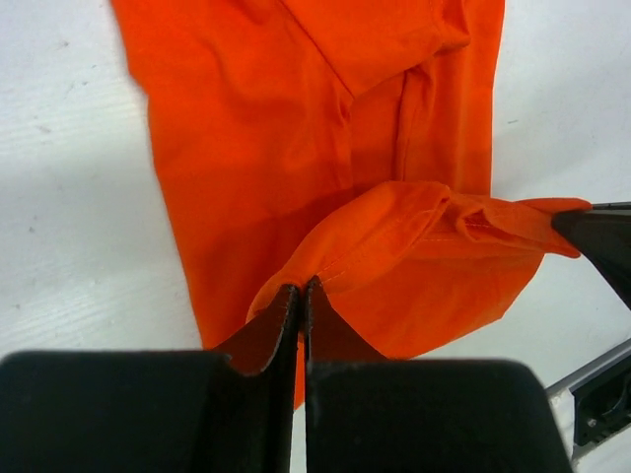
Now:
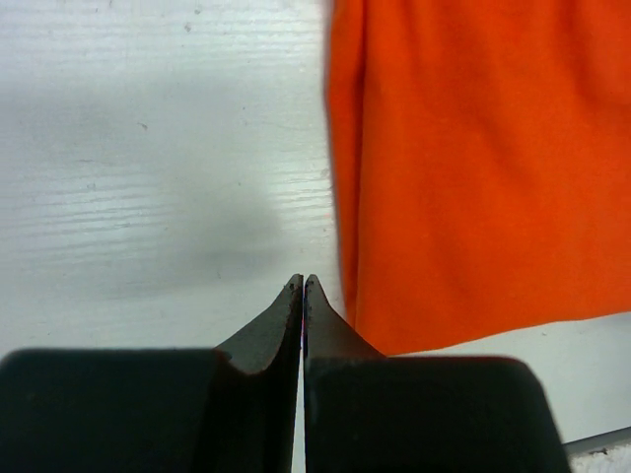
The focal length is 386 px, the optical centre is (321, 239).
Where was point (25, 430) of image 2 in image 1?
on the gripper
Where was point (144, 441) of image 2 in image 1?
on the gripper
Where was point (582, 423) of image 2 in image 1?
hidden
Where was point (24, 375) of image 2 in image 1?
on the gripper
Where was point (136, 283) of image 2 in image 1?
hidden
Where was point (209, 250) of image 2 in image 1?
hidden
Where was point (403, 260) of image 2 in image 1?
hidden
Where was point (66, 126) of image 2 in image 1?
out of view
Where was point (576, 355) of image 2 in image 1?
hidden
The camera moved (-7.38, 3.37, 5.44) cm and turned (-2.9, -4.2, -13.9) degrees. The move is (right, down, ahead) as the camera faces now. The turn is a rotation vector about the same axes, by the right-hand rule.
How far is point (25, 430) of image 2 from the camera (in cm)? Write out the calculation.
Same point in image 1: it moves with the camera, so can't triangulate
Depth ≈ 3.0 cm
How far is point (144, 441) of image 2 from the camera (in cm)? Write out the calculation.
Same point in image 1: it moves with the camera, so can't triangulate
Depth ≈ 3.0 cm
